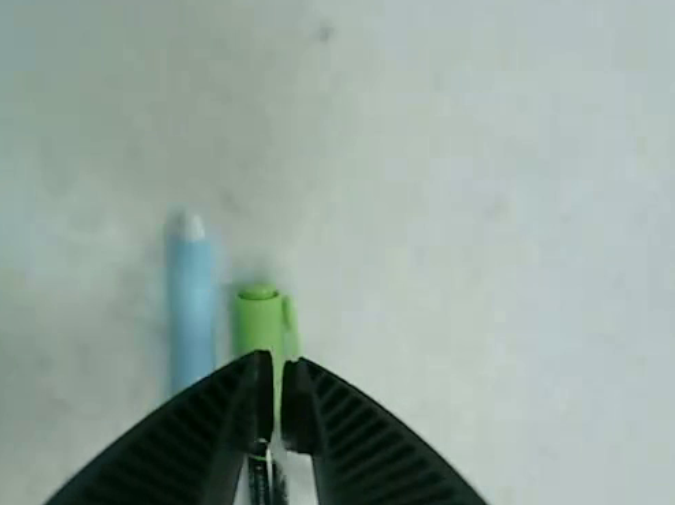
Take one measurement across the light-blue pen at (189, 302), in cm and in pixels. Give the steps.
True size ≈ 1.2 cm
Opposite edges: (168, 303), (214, 301)
Size in the image = √((214 - 168)² + (303 - 301)²) = 46 px
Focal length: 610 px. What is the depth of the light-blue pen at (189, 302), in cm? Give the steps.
Depth = focal length × true size / size in the image = 610 × 1.2 / 46 = 15.9 cm
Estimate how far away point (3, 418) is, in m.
0.161
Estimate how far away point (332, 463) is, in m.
0.102
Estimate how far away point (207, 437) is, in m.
0.107
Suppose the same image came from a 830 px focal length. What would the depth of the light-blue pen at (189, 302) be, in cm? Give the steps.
Depth = focal length × true size / size in the image = 830 × 1.2 / 46 = 21.7 cm
